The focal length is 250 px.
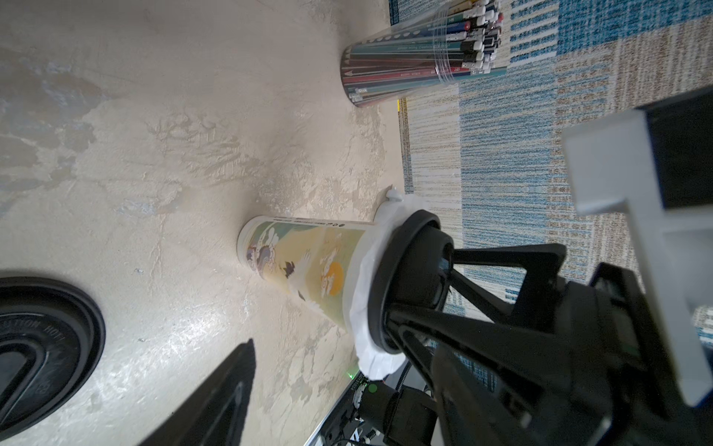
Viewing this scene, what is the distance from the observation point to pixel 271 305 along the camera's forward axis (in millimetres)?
295

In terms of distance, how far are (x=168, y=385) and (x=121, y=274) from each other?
10.3cm

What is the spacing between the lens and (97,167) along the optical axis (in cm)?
17.8

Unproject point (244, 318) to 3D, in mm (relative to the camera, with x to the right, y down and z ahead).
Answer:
(-108, 102, 269)

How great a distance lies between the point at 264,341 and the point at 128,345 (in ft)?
0.42

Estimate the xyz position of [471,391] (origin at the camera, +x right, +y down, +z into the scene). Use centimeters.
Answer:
(3.5, 4.5, 6.9)

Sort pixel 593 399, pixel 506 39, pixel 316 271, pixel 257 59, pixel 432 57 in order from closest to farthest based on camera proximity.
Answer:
pixel 593 399, pixel 316 271, pixel 257 59, pixel 432 57, pixel 506 39

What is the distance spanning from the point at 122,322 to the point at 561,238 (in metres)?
0.61

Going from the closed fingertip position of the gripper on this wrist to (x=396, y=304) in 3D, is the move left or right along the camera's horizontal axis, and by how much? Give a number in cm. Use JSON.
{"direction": "right", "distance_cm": 3.0}

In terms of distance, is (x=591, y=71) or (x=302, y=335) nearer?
(x=302, y=335)

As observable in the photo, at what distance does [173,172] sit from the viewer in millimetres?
212

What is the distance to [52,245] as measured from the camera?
0.535ft

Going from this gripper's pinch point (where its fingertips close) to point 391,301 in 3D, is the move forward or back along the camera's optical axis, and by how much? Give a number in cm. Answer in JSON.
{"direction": "forward", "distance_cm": 5.2}

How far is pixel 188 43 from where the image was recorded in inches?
8.50

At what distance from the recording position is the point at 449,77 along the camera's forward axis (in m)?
0.30

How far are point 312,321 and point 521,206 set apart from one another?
1.404ft

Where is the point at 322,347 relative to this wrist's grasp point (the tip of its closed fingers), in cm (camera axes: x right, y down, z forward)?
(-3.2, 12.9, 27.2)

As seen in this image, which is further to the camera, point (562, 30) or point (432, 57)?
point (562, 30)

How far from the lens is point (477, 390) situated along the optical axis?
0.07m

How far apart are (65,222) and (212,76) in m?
0.16

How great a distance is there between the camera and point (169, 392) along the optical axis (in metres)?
0.22

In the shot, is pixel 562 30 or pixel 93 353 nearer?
pixel 93 353

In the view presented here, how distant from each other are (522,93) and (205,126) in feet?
1.61

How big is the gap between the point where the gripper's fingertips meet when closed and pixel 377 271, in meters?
0.06

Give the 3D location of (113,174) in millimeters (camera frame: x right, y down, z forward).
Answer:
(-171, -29, 184)

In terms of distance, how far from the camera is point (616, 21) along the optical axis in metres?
0.34

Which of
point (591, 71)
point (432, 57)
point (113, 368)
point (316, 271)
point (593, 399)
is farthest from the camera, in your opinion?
point (591, 71)
